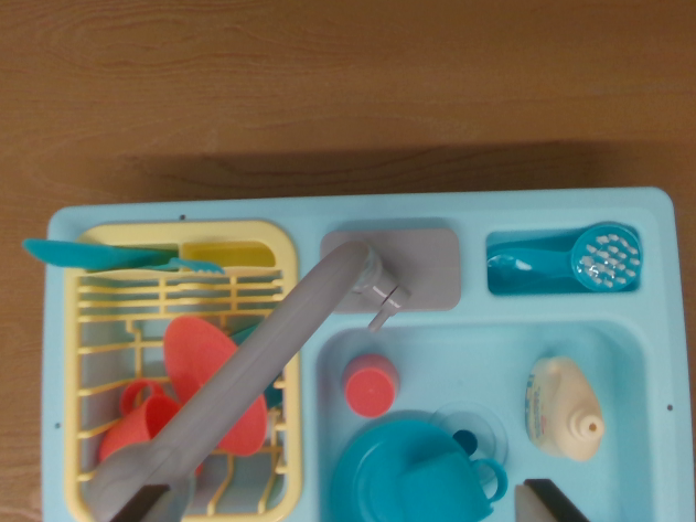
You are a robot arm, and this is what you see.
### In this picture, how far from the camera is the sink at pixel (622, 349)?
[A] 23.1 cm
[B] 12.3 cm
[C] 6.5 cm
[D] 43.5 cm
D

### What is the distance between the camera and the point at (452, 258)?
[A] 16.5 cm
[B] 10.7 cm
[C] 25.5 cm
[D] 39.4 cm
D

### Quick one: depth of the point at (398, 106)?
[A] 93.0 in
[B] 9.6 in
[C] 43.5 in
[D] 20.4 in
D

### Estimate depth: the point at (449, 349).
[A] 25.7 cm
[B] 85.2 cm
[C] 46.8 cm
C

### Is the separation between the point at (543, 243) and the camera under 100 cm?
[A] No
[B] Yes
B

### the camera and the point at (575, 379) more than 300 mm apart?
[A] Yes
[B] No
A

